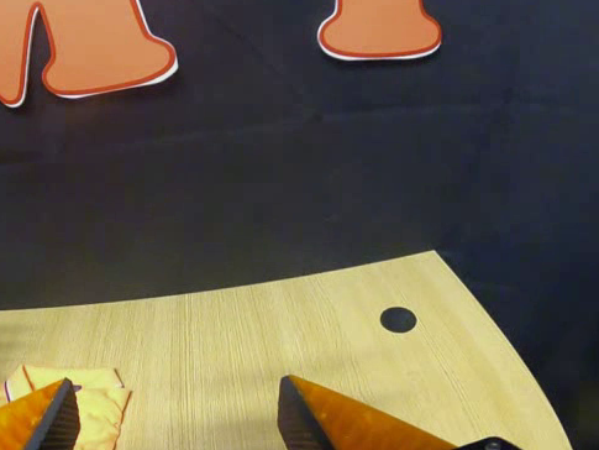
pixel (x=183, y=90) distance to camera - 38.9 centimetres
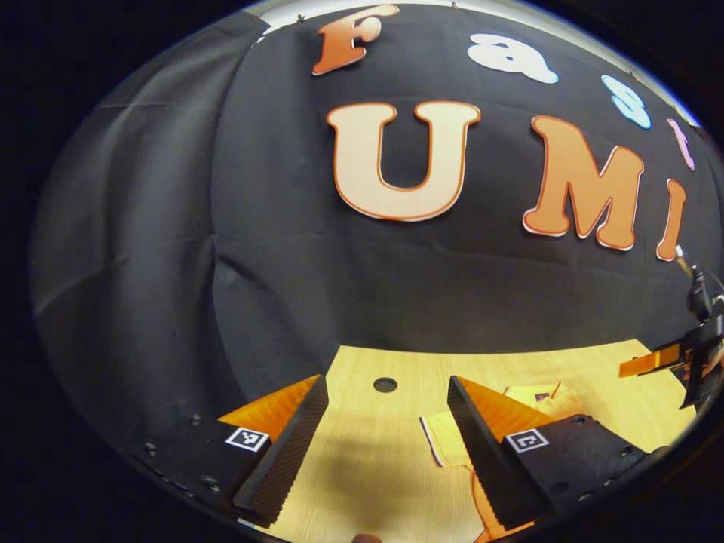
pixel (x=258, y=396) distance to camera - 60.0 centimetres
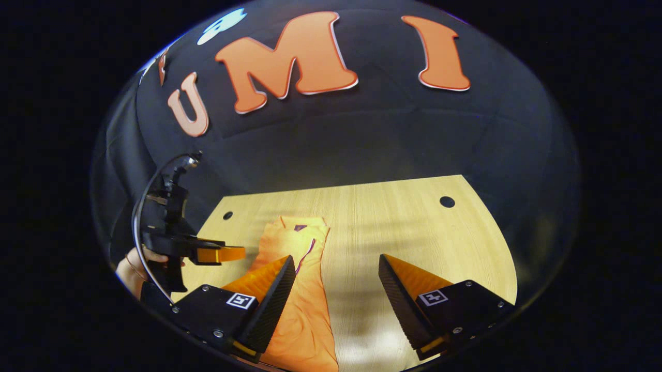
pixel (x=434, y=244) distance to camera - 33.0 centimetres
